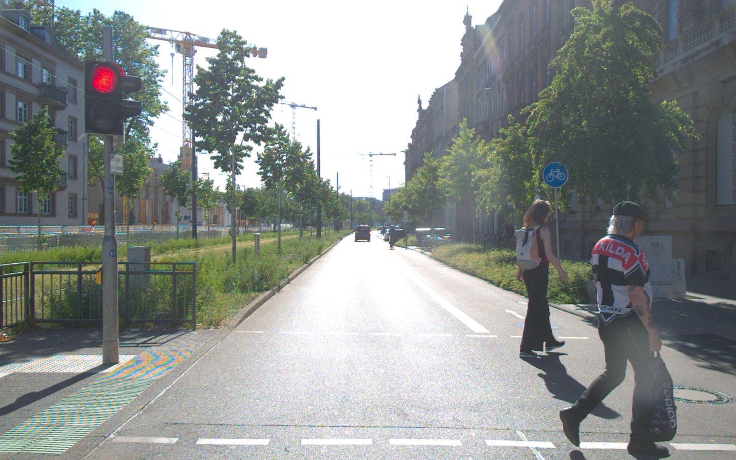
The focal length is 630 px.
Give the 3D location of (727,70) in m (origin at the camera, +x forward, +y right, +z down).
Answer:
(18.10, 10.34, -4.37)

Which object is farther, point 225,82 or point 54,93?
point 54,93

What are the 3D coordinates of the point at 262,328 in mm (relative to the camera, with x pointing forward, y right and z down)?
(9859, -1642, 1455)

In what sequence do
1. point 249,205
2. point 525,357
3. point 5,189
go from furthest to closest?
point 249,205
point 5,189
point 525,357

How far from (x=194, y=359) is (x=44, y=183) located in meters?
22.1

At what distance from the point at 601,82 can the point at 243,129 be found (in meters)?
9.03

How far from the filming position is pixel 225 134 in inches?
630

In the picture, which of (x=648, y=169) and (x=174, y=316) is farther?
(x=648, y=169)

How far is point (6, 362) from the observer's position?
7.02 meters

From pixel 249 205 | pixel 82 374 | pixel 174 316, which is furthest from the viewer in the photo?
pixel 249 205

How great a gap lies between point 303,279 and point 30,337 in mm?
10204

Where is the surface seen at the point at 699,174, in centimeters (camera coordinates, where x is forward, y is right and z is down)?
(1991, 1045, -166)

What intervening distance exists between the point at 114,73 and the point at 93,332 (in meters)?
4.07

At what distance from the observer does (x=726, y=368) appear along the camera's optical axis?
293 inches

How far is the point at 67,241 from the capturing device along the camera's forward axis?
30.3 meters

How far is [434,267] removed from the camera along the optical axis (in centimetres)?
2767

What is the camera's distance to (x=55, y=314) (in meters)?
9.64

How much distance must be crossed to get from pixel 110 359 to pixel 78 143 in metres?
54.5

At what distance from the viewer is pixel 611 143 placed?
47.7ft

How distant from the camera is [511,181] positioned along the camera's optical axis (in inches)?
1009

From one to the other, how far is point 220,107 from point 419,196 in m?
41.8

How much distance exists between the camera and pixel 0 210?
44.3 m
